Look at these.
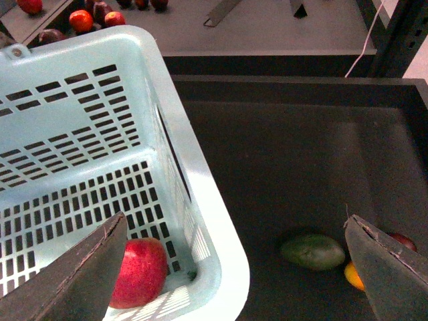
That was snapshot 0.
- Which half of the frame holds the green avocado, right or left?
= right
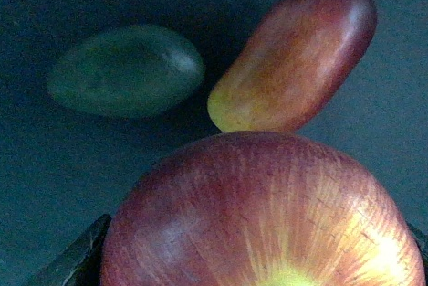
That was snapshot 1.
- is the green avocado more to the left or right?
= left
